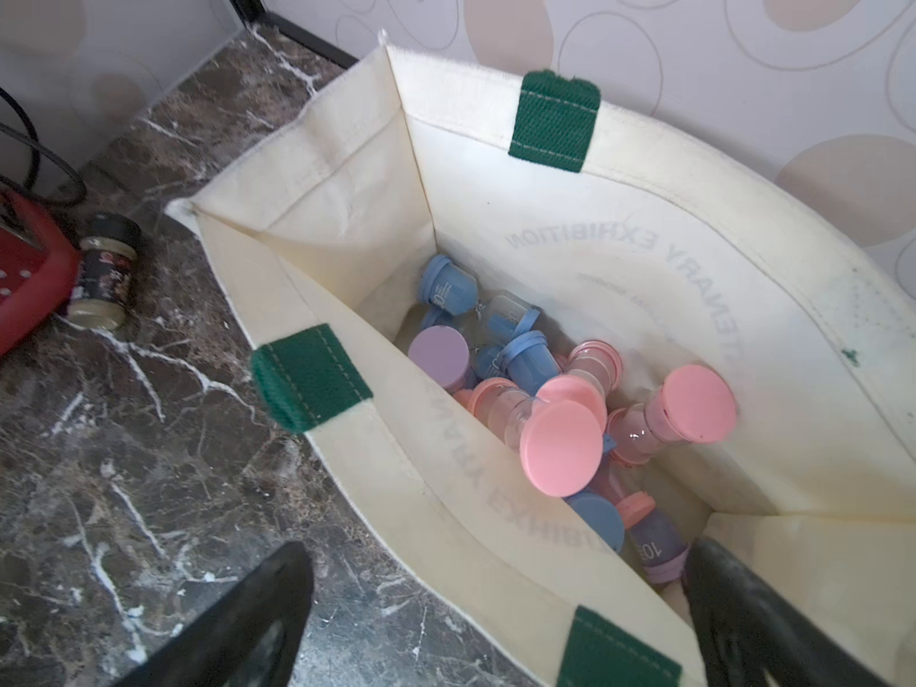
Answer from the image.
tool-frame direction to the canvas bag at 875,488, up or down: Down.
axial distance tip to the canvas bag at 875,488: 0.064 m.
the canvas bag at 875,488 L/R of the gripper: Right.
